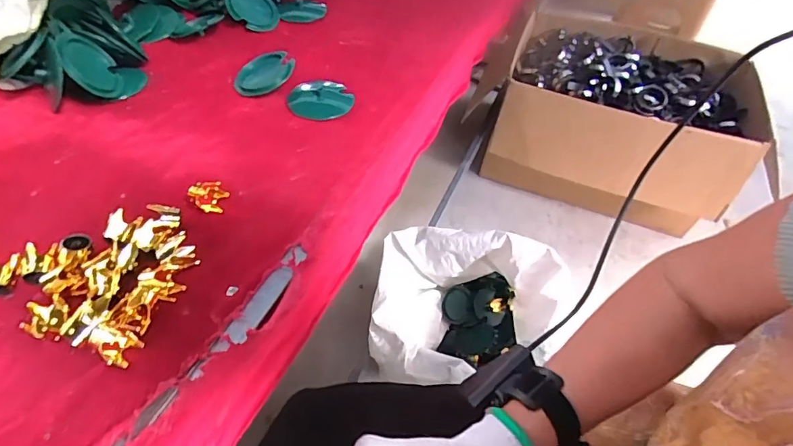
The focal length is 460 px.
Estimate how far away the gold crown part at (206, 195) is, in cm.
41.5
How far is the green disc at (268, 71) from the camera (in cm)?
55.2
